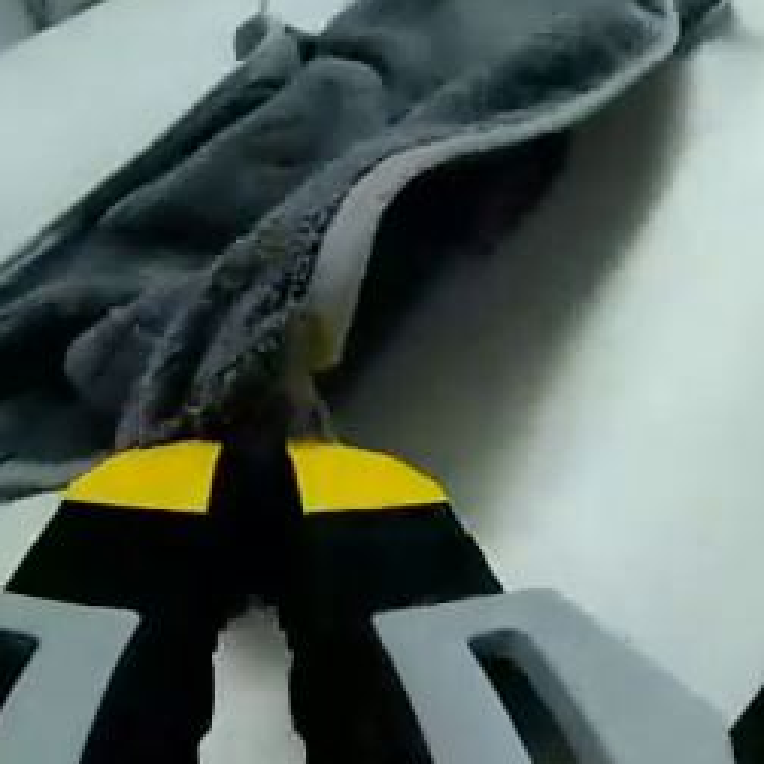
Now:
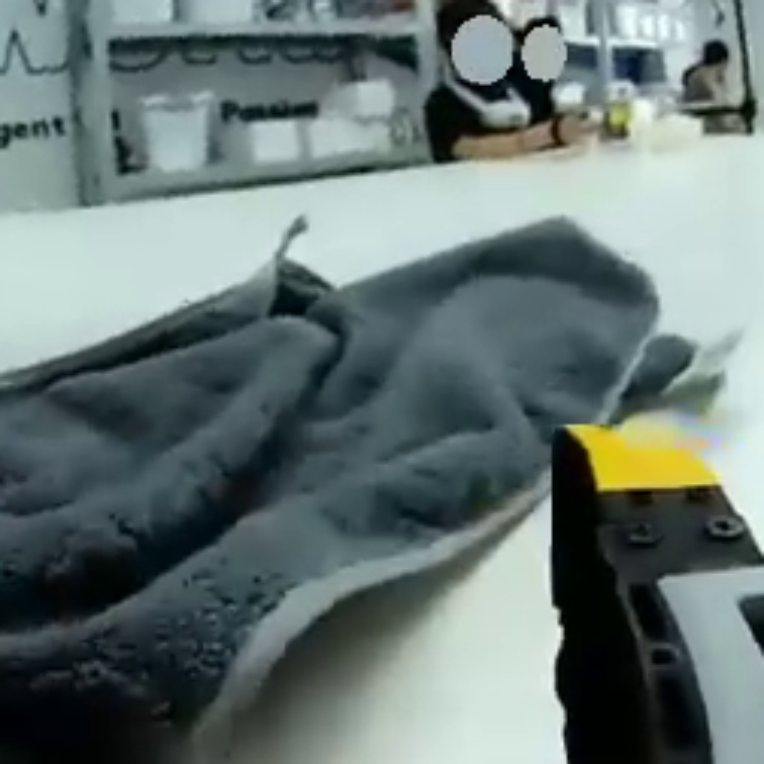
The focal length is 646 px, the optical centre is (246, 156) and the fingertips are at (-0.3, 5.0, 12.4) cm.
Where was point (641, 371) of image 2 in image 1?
[681, 6]
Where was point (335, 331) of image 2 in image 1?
[369, 61]
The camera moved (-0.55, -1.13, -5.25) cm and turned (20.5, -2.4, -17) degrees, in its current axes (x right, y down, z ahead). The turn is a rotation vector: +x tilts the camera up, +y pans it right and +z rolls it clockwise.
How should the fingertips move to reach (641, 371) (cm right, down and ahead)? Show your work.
Same point in image 1: (681, 6)
Lens distortion: noticeable, but triangulation still works here
Corrected for the turn = (681, 6) rotated by (-20.5, 2.4, 17) degrees = (721, 381)
Shift in x = 721 - 641 = 80 px
Pixels from centre = 721 - 246 = 475 px
Depth = (focal length · move right - pixels from centre · move ahead) / shift = (646 · (-0.55) - 475 · (-5.25)) / 80 = (-355.3 - (-2493.75)) / 80 = 2138.45 / 80 = 26.7 cm
Right of the camera ≈ 19.8 cm
Down from the camera ≈ 10.9 cm
From the fingertips = (right, down, depth) - fingertips = (19.8, 10.9, 26.7) - (-0.3, 5.0, 12.4) = (20.1, 5.9, 14.3) cm
If I closed now, would that point be between the fingertips? no
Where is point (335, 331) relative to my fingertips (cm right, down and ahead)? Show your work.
Same point in image 1: (369, 61)
Lens distortion: too large to triangulate
Depth by eye ≈ 34.0 cm
Right of the camera ≈ 4.8 cm
Down from the camera ≈ 9.6 cm
From the fingertips = (right, down, depth) - fingertips = (4.8, 9.6, 34.0) - (-0.3, 5.0, 12.4) = (5.1, 4.6, 21.6) cm
If I closed now, would that point be between the fingertips? no
